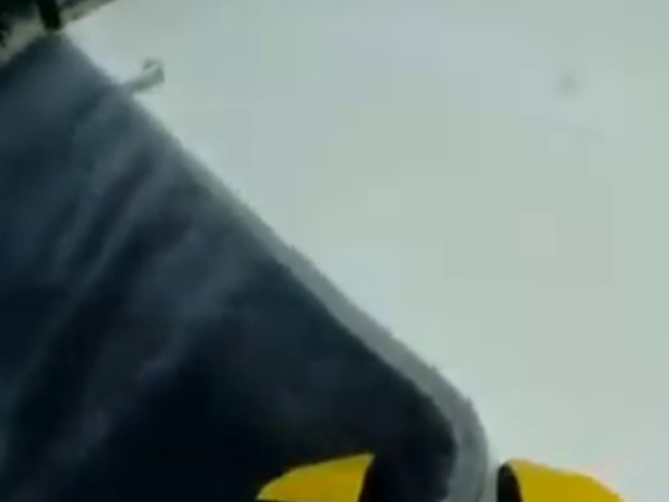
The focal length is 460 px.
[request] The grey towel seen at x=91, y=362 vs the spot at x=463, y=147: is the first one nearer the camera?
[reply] Yes.
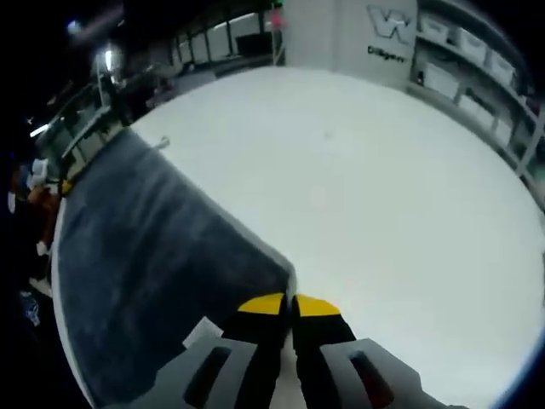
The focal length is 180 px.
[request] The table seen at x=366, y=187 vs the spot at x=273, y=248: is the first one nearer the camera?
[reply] No.
